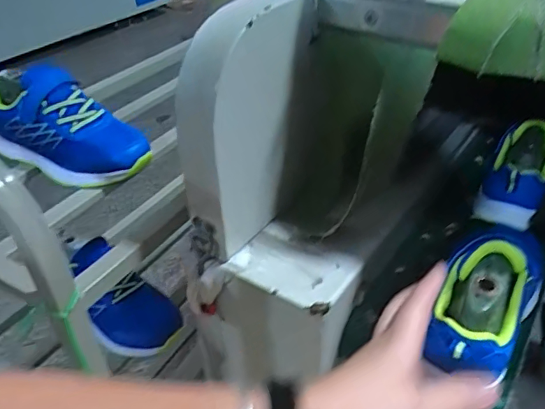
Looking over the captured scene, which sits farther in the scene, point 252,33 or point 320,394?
point 252,33

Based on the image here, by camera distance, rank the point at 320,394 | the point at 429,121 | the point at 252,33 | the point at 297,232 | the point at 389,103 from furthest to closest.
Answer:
the point at 429,121, the point at 297,232, the point at 389,103, the point at 252,33, the point at 320,394

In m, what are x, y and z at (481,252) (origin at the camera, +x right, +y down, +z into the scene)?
(0.161, 0.037, 0.379)

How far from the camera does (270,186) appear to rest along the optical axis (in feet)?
1.524

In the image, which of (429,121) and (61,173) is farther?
(429,121)

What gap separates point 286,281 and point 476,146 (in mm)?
400

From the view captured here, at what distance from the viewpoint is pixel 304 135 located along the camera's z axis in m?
0.473

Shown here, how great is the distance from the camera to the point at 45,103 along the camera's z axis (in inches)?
18.48

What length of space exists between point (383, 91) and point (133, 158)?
9.62 inches

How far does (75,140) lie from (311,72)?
0.235 metres

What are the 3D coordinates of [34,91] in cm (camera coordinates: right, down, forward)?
(-23.1, -11.0, 47.2)

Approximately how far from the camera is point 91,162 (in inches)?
18.29

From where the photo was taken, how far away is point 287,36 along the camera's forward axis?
404 millimetres

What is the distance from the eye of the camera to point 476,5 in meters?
0.348

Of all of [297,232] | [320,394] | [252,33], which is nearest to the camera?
[320,394]

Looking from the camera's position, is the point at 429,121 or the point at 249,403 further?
the point at 429,121

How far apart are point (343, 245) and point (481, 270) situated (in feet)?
0.397

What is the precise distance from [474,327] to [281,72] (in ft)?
0.828

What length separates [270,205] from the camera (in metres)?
0.471

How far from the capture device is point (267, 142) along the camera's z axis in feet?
1.452

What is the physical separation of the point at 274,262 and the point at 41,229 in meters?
0.192

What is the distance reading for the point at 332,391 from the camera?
0.293m

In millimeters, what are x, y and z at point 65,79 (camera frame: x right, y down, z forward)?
(-213, -128, 501)
